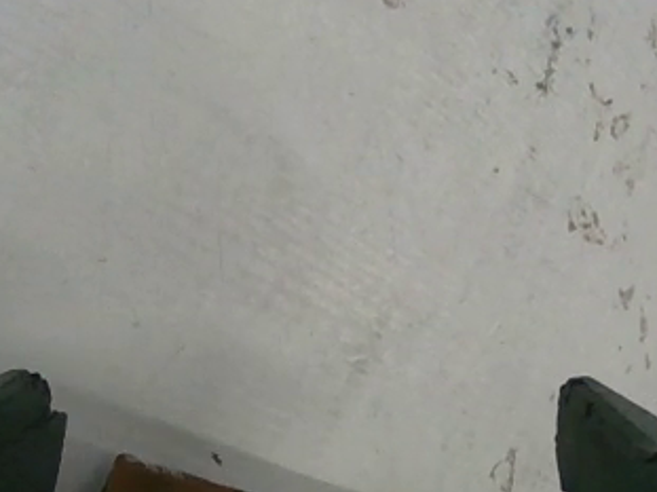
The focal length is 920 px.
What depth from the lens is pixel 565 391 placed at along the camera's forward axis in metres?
0.156

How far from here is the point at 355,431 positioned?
0.765 ft

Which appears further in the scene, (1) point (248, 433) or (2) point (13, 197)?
(1) point (248, 433)

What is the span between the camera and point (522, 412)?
274 millimetres

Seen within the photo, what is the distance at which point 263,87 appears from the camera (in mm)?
203

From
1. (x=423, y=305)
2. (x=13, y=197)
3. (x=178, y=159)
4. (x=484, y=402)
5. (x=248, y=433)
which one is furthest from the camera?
(x=484, y=402)

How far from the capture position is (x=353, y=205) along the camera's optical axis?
0.731ft

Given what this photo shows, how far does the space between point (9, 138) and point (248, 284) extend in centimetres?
6.2

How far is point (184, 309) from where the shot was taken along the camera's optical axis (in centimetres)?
19.8

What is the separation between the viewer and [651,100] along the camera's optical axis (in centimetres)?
29.3

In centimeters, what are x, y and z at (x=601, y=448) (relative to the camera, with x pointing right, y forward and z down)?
(3.7, 12.3, 2.8)

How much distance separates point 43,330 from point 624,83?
0.191m

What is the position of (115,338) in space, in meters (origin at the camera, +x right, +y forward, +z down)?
(-0.044, 0.189, 0.019)

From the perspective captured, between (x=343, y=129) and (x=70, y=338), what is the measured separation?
0.080 m

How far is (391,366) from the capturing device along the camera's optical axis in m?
0.238

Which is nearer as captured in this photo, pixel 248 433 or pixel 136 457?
pixel 136 457

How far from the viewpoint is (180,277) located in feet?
0.644

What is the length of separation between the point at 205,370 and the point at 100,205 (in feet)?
0.147

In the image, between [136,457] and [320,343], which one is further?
[320,343]

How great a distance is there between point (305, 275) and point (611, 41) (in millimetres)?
127

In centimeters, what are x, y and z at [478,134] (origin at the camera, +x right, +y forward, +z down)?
(4.0, 24.6, -3.0)

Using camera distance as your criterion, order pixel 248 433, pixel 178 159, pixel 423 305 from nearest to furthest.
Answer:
pixel 178 159 < pixel 248 433 < pixel 423 305

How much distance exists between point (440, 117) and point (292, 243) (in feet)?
0.180
